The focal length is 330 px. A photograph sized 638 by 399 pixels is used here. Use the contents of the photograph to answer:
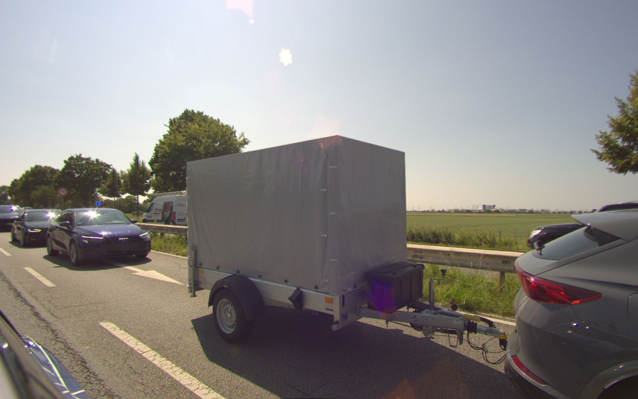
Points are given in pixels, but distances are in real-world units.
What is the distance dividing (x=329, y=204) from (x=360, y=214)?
1.08ft

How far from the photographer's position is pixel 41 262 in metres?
9.14

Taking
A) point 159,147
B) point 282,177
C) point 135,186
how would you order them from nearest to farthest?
point 282,177
point 159,147
point 135,186

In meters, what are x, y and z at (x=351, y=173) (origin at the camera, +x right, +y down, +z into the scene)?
(0.34, -0.22, 2.97)

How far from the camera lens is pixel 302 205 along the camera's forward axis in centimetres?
310

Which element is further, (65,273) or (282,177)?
(65,273)

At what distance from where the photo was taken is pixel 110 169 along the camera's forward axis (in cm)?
6792

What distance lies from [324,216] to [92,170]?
74.4 metres

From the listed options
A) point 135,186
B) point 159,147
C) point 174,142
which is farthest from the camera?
point 135,186

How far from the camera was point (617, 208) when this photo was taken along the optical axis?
207 centimetres

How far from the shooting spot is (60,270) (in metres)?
7.99

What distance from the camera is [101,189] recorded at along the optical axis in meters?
60.1

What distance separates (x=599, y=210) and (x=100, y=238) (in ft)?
31.3

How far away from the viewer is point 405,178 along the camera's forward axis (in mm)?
3819

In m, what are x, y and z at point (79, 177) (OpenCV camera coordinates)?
(-45.73, -4.02, 64.66)

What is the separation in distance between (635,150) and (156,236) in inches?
815

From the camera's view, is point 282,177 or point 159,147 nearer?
point 282,177

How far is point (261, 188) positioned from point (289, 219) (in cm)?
56

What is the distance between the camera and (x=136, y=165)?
53.5m

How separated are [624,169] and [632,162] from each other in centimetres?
36

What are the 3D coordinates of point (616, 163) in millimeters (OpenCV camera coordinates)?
(13622, -1517, 14922)

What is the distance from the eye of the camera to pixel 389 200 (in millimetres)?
3507

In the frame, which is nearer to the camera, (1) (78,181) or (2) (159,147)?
(2) (159,147)
